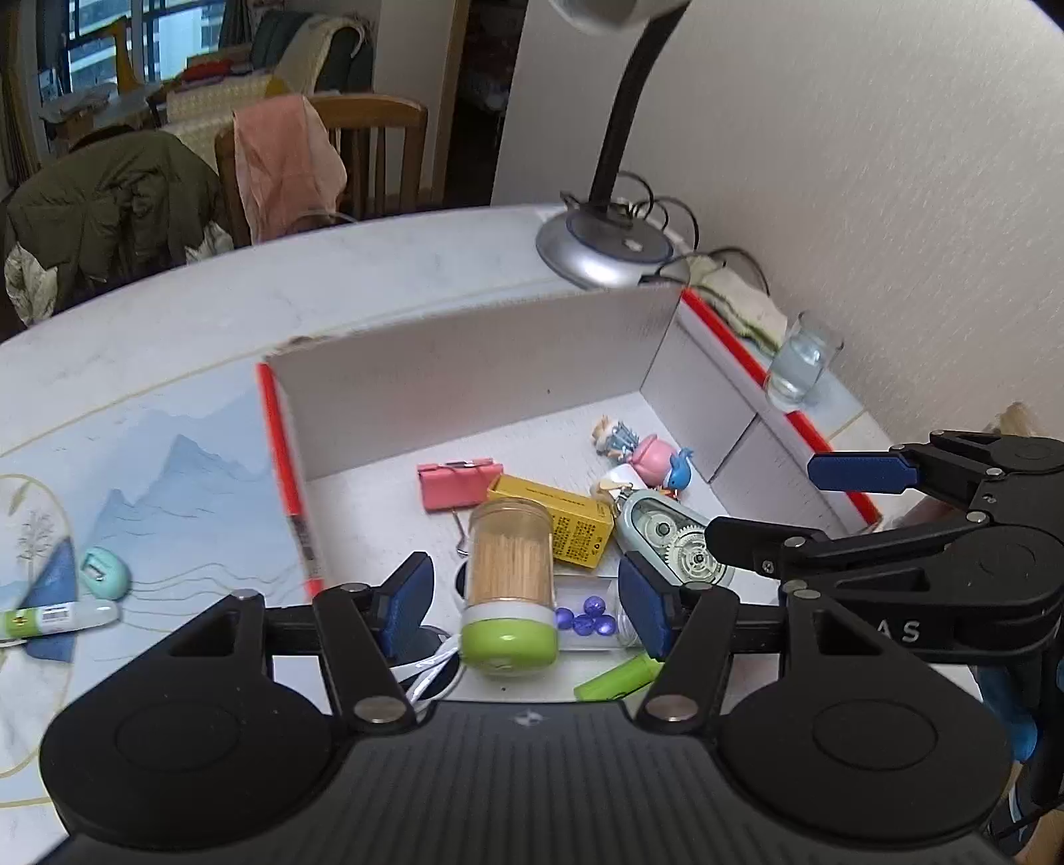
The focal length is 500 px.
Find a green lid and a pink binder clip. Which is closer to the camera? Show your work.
Green lid: pixel (510, 645), depth ≈ 19.7 cm
Pink binder clip: pixel (459, 483), depth ≈ 29.5 cm
Depths: 19.7 < 29.5
Answer: green lid
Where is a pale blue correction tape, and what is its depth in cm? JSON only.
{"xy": [672, 543], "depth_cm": 27.5}
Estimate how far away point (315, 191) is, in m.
0.889
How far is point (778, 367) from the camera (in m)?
0.436
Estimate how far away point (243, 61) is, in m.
2.354
